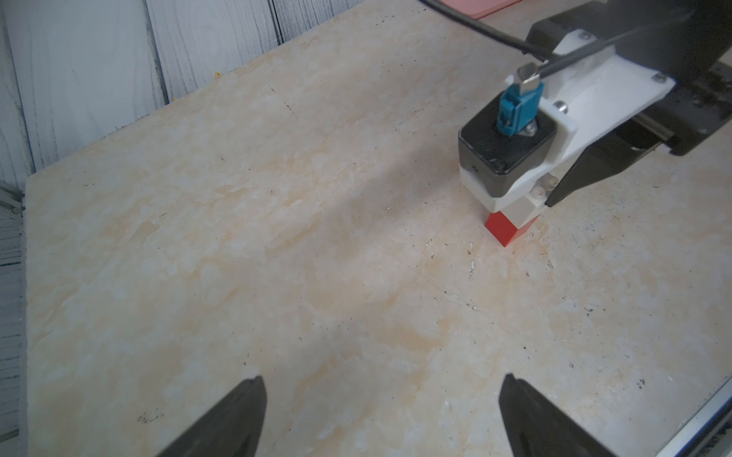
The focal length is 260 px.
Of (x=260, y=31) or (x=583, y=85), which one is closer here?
(x=583, y=85)

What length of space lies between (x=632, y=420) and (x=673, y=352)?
70mm

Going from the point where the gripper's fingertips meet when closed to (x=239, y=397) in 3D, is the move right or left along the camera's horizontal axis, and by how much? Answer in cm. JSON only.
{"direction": "left", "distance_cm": 4.3}

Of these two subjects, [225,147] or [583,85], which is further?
[225,147]

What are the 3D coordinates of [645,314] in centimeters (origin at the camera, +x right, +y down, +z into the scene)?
(24.8, 6.5, 23.3)

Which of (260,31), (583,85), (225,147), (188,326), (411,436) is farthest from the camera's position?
(260,31)

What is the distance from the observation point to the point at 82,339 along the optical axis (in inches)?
10.83

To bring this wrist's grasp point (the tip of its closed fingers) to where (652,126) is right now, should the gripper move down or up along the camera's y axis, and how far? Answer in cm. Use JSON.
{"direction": "up", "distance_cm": 10.4}

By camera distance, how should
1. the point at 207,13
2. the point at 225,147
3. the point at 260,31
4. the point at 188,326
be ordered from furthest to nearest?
the point at 260,31 → the point at 207,13 → the point at 225,147 → the point at 188,326

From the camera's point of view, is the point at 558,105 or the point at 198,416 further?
the point at 198,416

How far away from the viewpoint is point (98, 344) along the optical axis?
10.66 inches

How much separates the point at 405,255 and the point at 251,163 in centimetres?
24.2

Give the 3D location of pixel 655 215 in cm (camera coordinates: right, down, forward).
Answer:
(29.5, -2.3, 26.7)

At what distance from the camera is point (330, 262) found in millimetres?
281

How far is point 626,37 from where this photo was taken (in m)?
0.119

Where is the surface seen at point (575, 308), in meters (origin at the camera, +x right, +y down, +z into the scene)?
(0.190, 0.062, 0.240)

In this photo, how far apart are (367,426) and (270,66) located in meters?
0.497

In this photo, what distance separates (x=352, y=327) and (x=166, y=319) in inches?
7.97

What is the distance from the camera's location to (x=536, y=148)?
0.119m

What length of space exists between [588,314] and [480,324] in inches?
3.88

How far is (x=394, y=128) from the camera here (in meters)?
0.346

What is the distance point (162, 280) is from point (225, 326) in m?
0.102

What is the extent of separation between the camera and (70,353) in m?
0.270

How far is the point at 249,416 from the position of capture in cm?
8.6

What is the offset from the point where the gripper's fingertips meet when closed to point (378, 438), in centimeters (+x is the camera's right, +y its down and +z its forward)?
(0.5, 10.7, 12.0)

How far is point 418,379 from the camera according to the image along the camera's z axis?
0.753 ft

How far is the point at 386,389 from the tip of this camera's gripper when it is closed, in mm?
154
